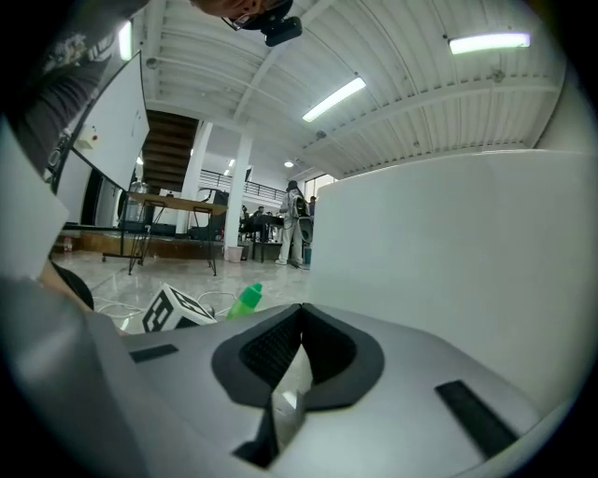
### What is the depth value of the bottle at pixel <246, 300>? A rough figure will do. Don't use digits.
Twenty-two centimetres.

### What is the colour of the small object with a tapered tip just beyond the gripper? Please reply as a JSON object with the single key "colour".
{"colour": "green"}

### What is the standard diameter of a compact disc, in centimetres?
12 centimetres

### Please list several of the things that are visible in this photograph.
Table, patterned cube, ceiling lights, pillars, people

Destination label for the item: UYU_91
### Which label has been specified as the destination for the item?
UYU_91

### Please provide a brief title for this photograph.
Gripper View of a Large Indoor Hall

